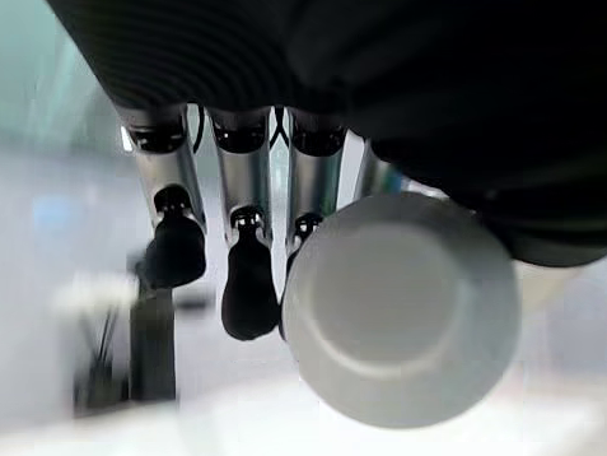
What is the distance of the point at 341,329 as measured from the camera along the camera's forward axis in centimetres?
9.1

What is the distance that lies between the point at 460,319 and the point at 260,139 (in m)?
0.079

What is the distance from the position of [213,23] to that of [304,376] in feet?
0.269

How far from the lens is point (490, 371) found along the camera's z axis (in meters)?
0.082

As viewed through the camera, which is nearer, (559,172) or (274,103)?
(559,172)

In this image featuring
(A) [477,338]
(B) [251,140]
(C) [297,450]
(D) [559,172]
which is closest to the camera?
(D) [559,172]

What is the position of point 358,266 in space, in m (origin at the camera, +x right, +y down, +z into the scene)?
(0.013, 0.009, 0.091)

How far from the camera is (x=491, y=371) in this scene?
0.269 ft

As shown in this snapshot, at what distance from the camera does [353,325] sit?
0.296ft

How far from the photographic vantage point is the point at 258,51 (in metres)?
0.066

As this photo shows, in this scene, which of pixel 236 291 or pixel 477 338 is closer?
pixel 477 338

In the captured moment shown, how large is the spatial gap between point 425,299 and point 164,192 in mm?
85

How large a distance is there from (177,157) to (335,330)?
0.230 feet

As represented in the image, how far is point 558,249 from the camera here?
8.0cm

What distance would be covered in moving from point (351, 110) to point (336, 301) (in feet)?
0.148

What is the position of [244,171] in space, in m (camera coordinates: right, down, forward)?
(-0.019, -0.018, 0.132)

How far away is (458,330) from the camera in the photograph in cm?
8.1

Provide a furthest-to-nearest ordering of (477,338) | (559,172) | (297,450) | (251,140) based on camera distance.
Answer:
1. (297,450)
2. (251,140)
3. (477,338)
4. (559,172)

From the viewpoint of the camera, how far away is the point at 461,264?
0.272 feet

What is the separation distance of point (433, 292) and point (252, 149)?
73mm

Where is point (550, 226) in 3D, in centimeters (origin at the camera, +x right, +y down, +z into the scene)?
(4.0, 0.0, 6.7)

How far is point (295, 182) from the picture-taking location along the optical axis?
0.136 metres

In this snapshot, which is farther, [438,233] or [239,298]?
[239,298]
